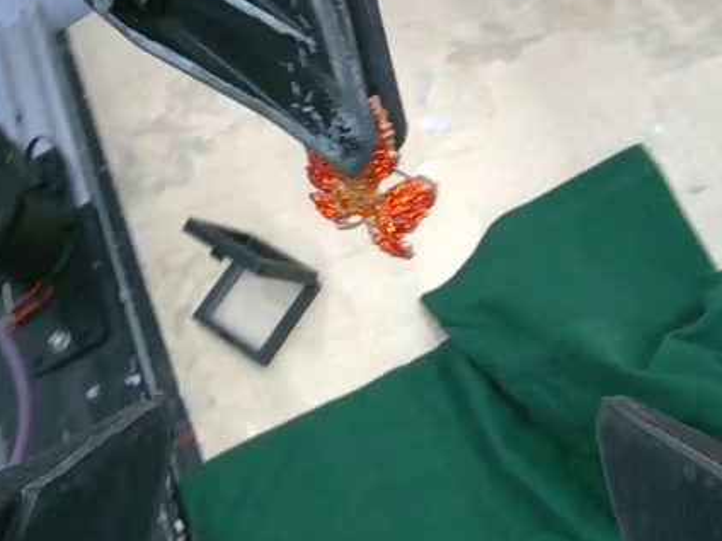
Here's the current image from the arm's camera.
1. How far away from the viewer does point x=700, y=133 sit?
Roughly 19.0 inches.
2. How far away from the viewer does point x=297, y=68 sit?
Roughly 7.5 inches.
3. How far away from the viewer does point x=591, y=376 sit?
Roughly 13.9 inches.
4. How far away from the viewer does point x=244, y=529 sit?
Roughly 18.7 inches.
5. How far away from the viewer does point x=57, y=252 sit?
Roughly 23.0 inches.
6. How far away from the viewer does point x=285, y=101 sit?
Roughly 7.7 inches.
